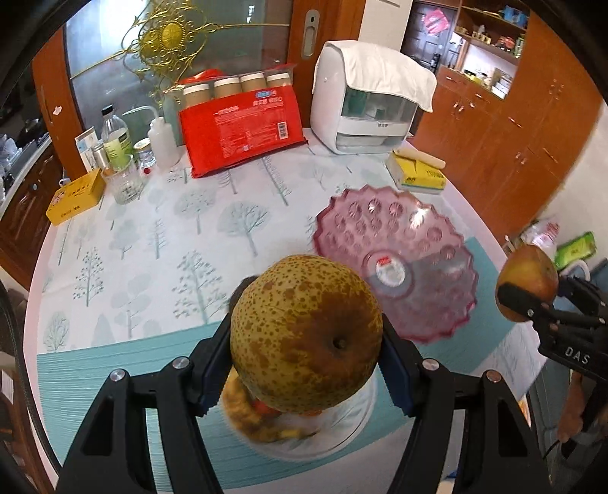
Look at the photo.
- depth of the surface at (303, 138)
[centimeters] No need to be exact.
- 54 centimeters
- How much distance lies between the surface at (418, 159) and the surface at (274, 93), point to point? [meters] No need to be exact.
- 0.37 meters
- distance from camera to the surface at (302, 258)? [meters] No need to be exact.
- 0.10 meters
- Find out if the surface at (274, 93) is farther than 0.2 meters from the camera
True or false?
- True
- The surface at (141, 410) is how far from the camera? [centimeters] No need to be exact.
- 6 centimeters
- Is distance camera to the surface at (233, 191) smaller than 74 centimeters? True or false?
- True
